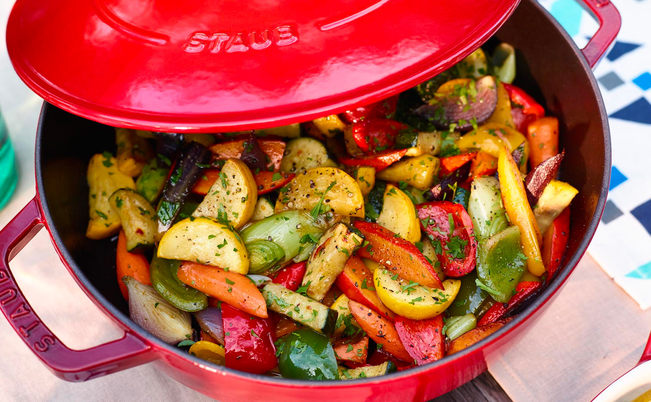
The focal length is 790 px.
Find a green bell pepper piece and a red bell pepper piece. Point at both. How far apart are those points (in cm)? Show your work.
Green bell pepper piece: pixel (501, 262), depth ≈ 39.0 cm
Red bell pepper piece: pixel (259, 180), depth ≈ 42.4 cm
Gap in the image plane ≈ 12.8 cm
Depth gap = 42.4 − 39.0 = 3.4 cm
Total distance = √(gap in the image plane² + depth gap²) = √(12.8² + 3.4²) = 13.2 cm
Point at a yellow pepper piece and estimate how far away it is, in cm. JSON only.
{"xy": [519, 210], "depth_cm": 40.1}
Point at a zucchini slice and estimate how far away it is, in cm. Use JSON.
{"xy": [101, 193], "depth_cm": 43.1}
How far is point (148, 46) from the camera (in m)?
0.342
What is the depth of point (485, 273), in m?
0.387
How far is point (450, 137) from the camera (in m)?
0.441
